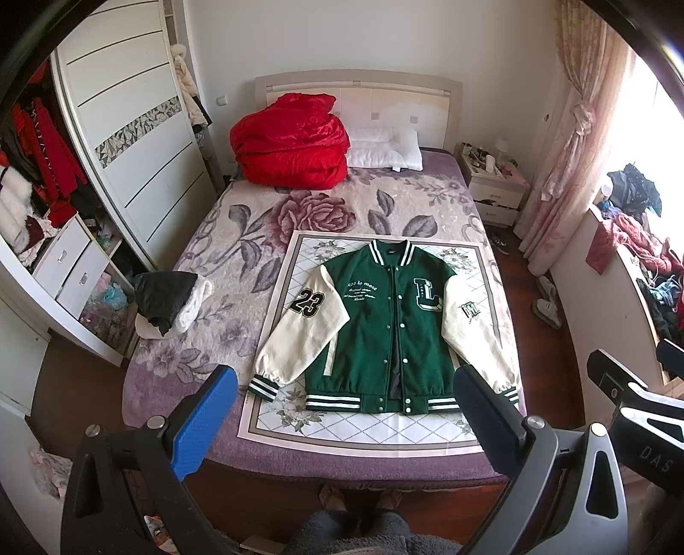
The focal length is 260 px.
Find the distance between the pale patterned mat seen at (368, 431) and the camera.
1: 0.716 meters 2: 0.376 meters
1
Is it the case that the green varsity jacket seen at (376, 337) is closer to the camera than the point at (341, 448)?
1: No 2: Yes
1
in the picture how much farther away the red quilt seen at (291, 140) is than the point at (437, 326)
1: 0.324 meters 2: 0.566 meters
1
Tell me how far it is between the pale patterned mat seen at (368, 431) and the red quilt seen at (291, 140).
1: 2.543 meters 2: 4.591 meters 3: 0.780 meters 4: 1.408 meters
4
The black-and-white garment seen at (169, 302) is how far from the camera?
1: 2.760 meters 2: 0.789 meters 3: 1.475 meters 4: 5.165 meters
2
Assess if the point at (419, 98) is at a larger distance from the camera than the point at (169, 322).
1: Yes 2: No
1
The point at (449, 103) is less than 1 meter from camera, true?
1: Yes 2: No
2
